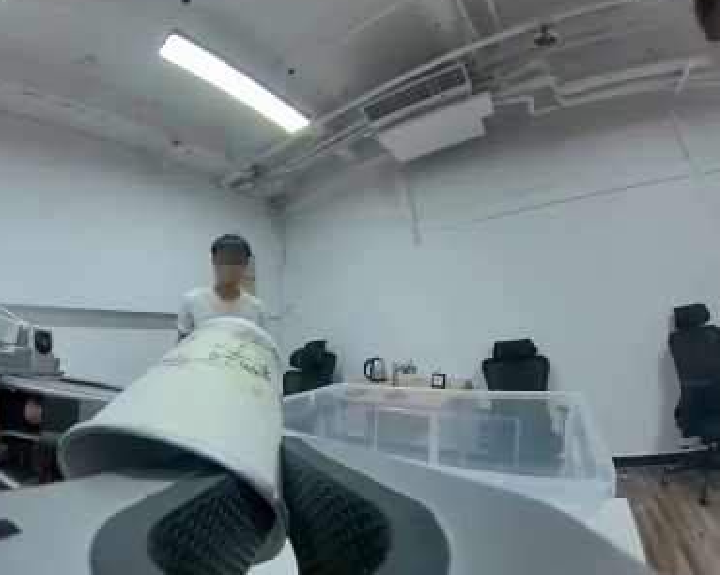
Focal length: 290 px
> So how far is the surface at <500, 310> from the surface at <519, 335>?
26.5cm or so.
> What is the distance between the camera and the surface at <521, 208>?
Depth: 253.9cm.
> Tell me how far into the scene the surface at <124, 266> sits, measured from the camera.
It's 189.9cm away.
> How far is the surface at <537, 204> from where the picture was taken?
It's 247.4cm away.
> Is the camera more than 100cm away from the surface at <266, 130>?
Yes.
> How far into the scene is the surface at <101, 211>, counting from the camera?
174.1cm from the camera.
